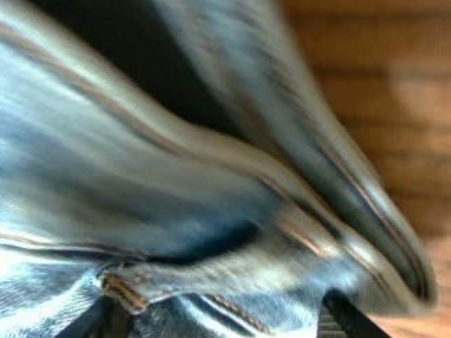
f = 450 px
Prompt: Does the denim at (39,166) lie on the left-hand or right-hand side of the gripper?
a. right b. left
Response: b

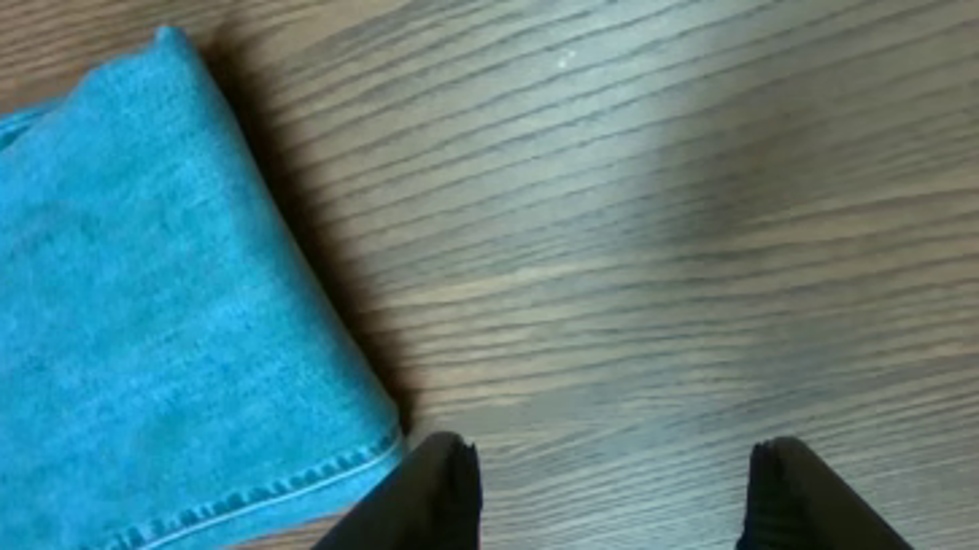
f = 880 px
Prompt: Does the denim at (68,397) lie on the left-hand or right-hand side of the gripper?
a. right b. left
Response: b

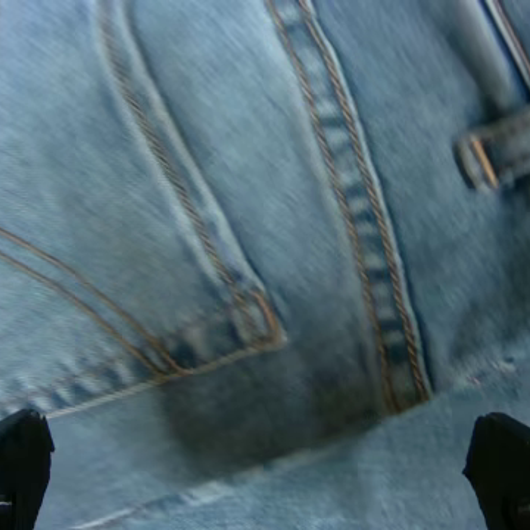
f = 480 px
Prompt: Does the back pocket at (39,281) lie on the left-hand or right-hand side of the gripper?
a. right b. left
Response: b

